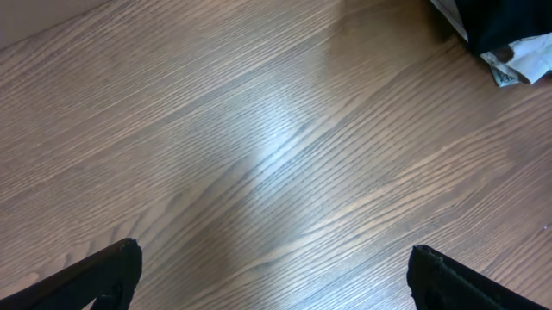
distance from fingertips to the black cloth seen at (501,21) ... 0.389 m.
